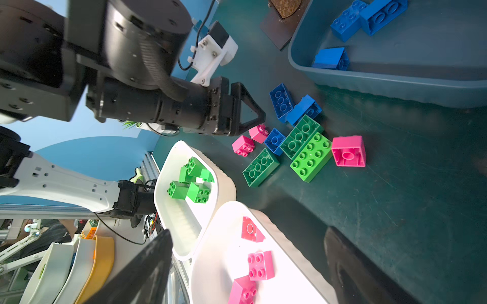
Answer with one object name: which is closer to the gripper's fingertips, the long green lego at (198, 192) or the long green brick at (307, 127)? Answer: The long green brick.
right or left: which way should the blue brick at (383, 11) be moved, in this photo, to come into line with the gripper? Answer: Left.
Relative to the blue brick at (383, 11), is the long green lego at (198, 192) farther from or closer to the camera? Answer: Farther.
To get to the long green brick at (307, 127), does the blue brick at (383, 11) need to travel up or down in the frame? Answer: Down.
